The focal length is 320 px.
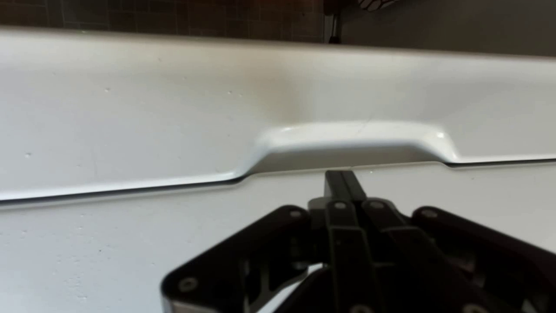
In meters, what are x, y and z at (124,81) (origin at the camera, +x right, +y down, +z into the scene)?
(-0.079, -0.039, 0.162)

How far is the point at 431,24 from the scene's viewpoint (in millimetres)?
637

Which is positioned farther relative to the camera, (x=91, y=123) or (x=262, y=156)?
(x=262, y=156)

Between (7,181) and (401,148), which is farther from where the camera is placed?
(401,148)

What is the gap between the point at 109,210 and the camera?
17.1 centimetres

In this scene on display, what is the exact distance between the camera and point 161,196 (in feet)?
0.580

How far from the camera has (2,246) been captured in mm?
159

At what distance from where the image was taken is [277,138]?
0.197m

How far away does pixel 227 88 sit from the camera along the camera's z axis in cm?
17.8

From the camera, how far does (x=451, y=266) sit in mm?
87

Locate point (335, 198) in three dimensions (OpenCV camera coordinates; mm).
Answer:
(24, 17, 136)

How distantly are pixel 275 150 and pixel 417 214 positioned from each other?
0.101 meters

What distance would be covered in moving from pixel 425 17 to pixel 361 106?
22.47 inches

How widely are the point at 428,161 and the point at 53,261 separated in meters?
0.245

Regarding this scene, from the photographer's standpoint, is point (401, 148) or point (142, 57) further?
point (401, 148)

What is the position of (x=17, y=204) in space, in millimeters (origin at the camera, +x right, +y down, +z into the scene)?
(-133, 24, 162)

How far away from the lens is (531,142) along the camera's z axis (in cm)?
25.3

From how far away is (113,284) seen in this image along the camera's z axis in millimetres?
177

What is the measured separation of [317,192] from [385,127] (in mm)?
65

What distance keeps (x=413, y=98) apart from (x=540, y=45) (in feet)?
1.280

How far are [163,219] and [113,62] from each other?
8.6cm
